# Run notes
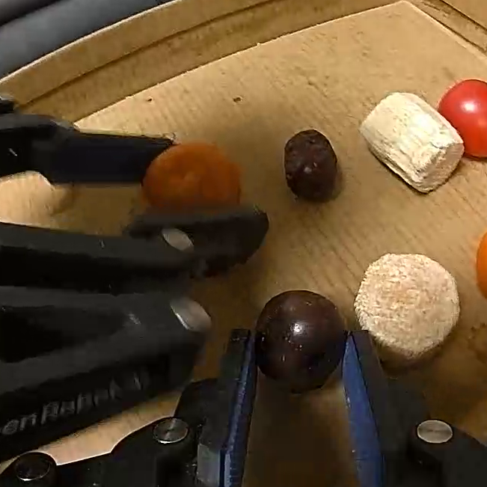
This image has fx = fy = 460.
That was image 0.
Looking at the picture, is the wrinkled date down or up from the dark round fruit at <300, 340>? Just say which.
up

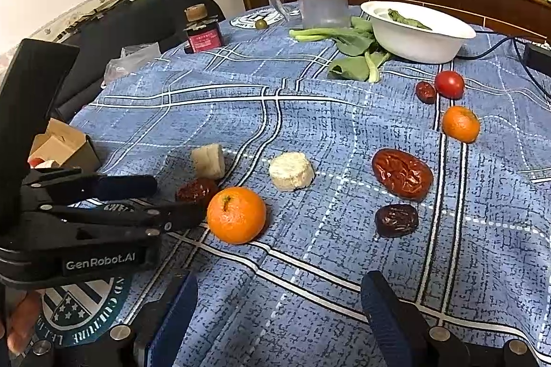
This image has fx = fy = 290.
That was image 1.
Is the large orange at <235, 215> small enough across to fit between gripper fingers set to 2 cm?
no

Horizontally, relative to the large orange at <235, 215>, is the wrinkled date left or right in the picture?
right

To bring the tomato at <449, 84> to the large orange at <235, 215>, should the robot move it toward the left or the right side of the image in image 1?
left

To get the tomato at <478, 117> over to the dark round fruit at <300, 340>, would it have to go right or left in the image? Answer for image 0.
left

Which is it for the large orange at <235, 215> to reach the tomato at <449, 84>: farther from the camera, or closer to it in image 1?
farther

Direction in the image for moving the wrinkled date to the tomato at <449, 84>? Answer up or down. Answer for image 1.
up

